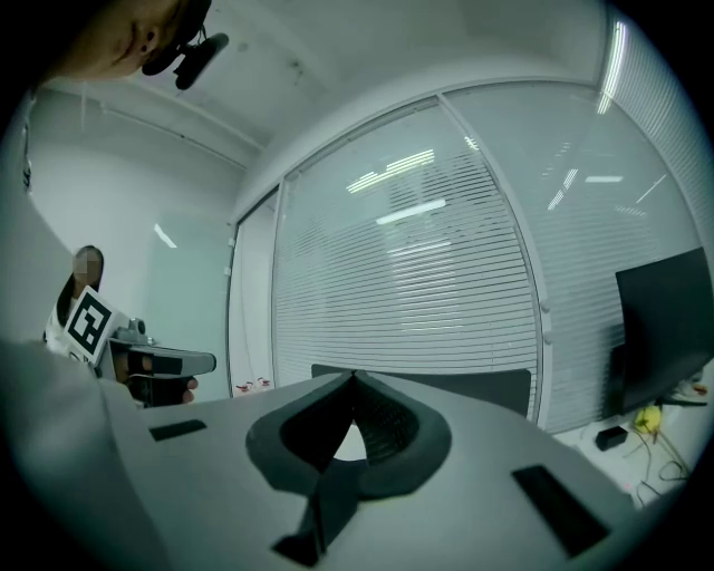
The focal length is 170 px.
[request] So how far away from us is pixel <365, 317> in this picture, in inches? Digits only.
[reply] 25.2
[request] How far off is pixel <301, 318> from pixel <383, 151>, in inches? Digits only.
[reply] 37.5
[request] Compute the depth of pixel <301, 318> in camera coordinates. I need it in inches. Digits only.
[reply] 32.3
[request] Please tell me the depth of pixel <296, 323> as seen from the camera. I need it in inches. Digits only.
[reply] 33.0
